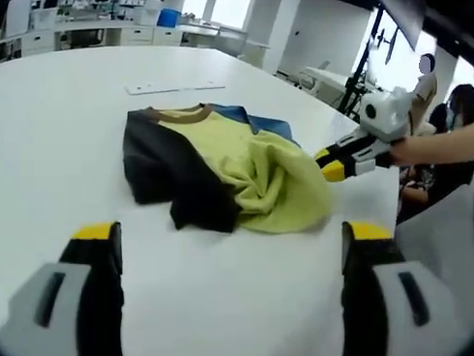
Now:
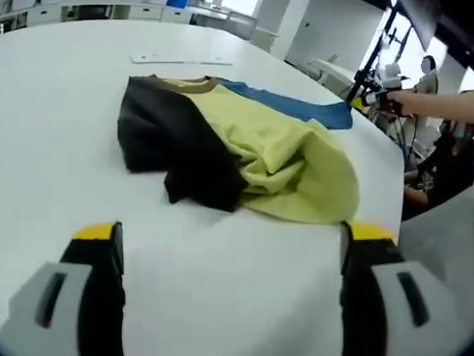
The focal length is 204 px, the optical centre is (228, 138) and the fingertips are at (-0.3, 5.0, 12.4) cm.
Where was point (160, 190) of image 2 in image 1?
[166, 219]
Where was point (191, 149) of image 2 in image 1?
[189, 181]
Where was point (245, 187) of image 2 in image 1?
[240, 210]
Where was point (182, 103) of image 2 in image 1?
[177, 139]
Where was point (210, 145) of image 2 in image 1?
[205, 177]
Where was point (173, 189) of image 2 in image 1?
[178, 217]
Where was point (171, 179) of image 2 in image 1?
[175, 208]
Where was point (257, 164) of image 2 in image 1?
[249, 190]
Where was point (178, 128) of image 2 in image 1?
[176, 162]
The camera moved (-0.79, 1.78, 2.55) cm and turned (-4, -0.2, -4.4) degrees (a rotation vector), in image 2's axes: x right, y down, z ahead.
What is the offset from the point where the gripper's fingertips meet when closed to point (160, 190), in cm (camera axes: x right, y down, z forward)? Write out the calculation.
In image 1: (166, 219)
Lens distortion: small
With the camera's turn undone = (166, 219) rotated by (4, 0.2, 4.4) degrees = (163, 198)
Shift in y = 198 - 190 = 8 px, too small to triangulate
Estimated depth: about 18.2 cm
Right of the camera: about -6.5 cm
Down from the camera: about 5.0 cm
Offset = (right, down, depth) - fingertips = (-6.5, 5.0, 18.2) - (-0.3, 5.0, 12.4) = (-6.2, 0.0, 5.8) cm
Between the fingers? no
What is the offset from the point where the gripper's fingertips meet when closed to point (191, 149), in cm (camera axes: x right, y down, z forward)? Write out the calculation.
In image 1: (189, 181)
Lens distortion: too large to triangulate
Estimated depth: about 17.4 cm
Right of the camera: about -3.3 cm
Down from the camera: about 1.0 cm
Offset = (right, down, depth) - fingertips = (-3.3, 1.0, 17.4) - (-0.3, 5.0, 12.4) = (-3.0, -4.0, 5.0) cm
Between the fingers? no
